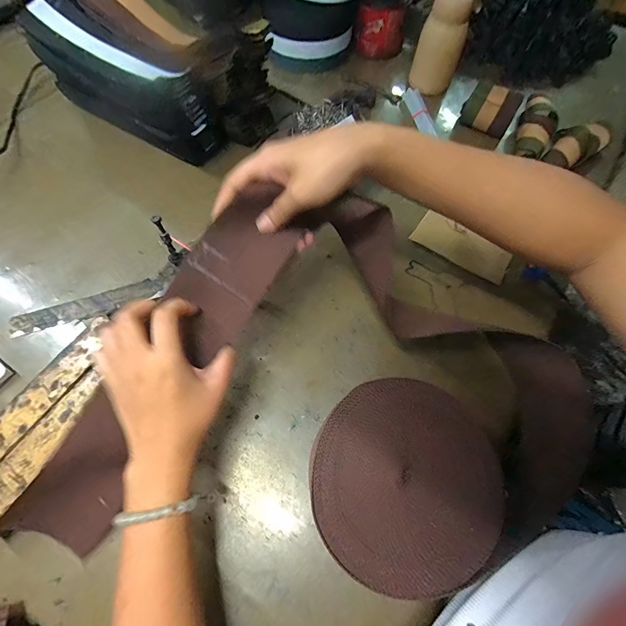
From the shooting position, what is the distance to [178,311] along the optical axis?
27.1cm

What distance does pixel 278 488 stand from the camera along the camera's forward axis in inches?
13.41

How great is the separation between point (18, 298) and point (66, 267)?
65 millimetres

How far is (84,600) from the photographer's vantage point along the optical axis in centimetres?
29.9

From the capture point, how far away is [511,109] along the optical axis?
542mm

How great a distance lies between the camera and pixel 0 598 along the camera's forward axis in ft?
0.977

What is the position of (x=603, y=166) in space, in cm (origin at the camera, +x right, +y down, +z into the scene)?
(44.2, -22.3, 50.8)

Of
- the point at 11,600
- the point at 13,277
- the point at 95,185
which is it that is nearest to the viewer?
the point at 11,600

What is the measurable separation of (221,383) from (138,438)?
7.2 cm

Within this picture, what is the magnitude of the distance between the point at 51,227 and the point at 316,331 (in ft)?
1.351

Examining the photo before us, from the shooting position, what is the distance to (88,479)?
306mm

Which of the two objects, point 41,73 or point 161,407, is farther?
point 41,73

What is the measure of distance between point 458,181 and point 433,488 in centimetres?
24.6

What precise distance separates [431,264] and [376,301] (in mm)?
101

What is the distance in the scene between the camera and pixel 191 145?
0.490 meters

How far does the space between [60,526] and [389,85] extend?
2.810 feet

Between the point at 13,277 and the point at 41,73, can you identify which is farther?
the point at 41,73

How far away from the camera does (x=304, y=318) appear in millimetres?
425

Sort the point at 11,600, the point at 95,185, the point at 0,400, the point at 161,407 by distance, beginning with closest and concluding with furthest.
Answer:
the point at 161,407, the point at 11,600, the point at 0,400, the point at 95,185

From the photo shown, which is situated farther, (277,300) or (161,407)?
(277,300)

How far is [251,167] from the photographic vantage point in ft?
0.889

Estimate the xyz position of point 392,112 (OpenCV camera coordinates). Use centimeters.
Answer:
(14.6, -36.6, 61.0)

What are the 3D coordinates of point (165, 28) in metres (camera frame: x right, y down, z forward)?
(-0.217, -0.418, 0.490)
